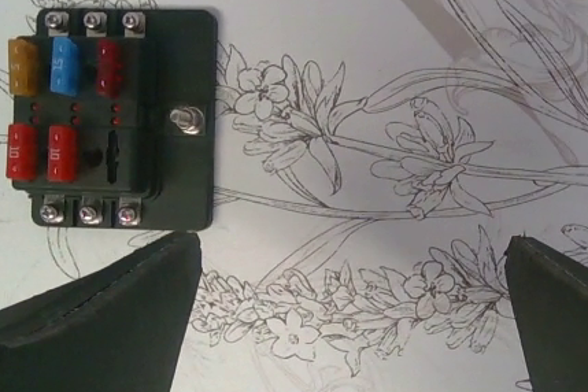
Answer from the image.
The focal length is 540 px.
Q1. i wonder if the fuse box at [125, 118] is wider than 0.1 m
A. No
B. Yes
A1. A. No

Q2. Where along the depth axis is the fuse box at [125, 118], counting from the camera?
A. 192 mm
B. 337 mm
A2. A. 192 mm

